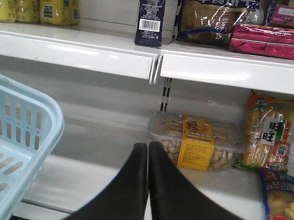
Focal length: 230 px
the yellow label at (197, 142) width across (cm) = 7.2
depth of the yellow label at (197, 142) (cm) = 51.9
